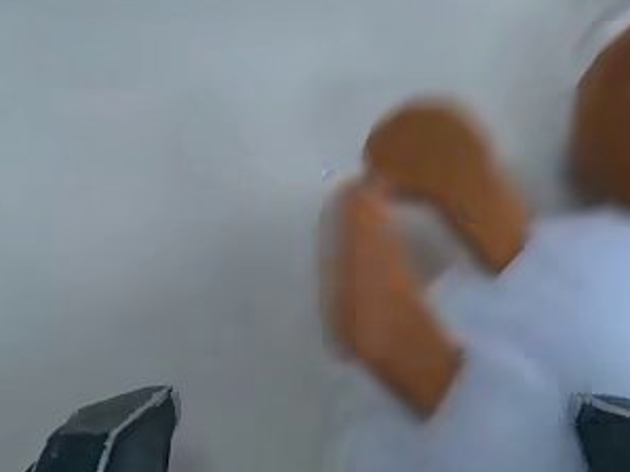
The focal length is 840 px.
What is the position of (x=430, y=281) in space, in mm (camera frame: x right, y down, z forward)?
(17, 7, 122)

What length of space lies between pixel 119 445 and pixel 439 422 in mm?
40

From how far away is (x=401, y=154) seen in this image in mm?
115

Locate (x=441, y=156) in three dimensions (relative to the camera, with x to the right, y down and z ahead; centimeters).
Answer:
(1.7, -1.0, 11.5)

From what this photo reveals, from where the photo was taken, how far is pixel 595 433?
99mm

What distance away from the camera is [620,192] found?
16.1cm

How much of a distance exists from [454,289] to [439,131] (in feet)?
0.071

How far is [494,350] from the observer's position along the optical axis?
0.350ft

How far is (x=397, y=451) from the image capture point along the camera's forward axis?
0.100m

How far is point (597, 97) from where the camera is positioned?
0.540 feet

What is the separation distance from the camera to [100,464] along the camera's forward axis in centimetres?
7.3

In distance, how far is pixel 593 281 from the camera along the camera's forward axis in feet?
0.385

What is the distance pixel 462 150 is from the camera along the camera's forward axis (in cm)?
11.5

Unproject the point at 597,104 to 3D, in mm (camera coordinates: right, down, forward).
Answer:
(54, -25, 164)
